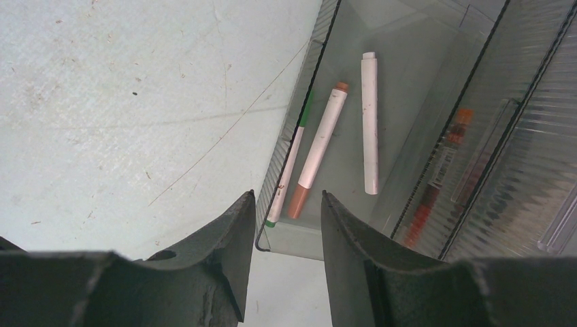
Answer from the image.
Q: Quick one: lateral offset from the jaws to the white marker located at (369,59), in cm?
A: For the fingers to line up with the white marker located at (369,59), the hand should shift 6.5 centimeters right.
Q: From the tips of the fingers, how far forward along the approach axis is the white marker located at (369,59), in cm?
A: Moving straight along its axis, the tool tip reaches the level of the white marker located at (369,59) after 13.2 centimeters.
